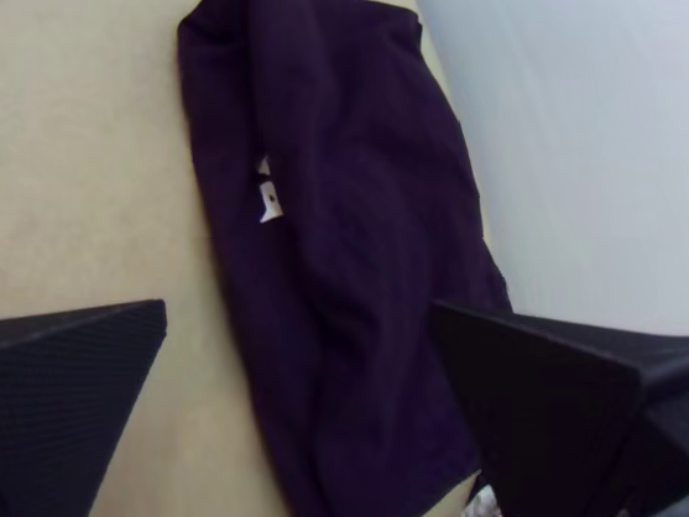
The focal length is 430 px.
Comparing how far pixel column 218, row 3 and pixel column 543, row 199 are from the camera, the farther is pixel column 543, row 199.
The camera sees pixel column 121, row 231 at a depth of 5.9 in.
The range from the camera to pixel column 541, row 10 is 16.4 in.
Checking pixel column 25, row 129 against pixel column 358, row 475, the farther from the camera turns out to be pixel column 358, row 475.
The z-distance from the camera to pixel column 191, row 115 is 7.2 in.
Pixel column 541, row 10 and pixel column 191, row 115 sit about 18.1 in from each other.
